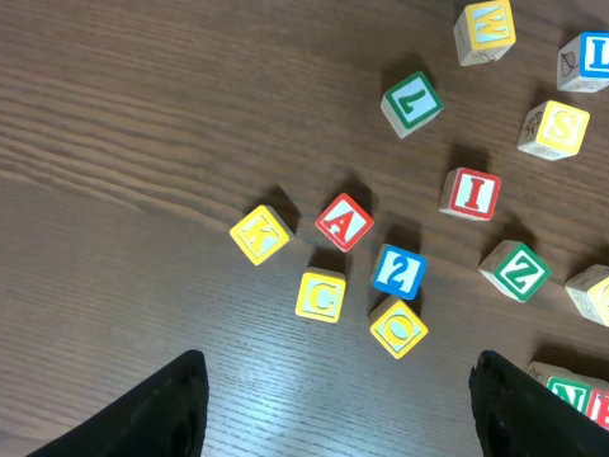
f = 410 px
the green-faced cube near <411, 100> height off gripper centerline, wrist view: up: 2.8 centimetres
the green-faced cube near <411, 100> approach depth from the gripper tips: 21.3 centimetres
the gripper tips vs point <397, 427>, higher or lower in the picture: higher
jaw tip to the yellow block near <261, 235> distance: 19.0 centimetres
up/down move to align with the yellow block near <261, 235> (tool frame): down: 5.3 centimetres
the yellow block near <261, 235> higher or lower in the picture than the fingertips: higher
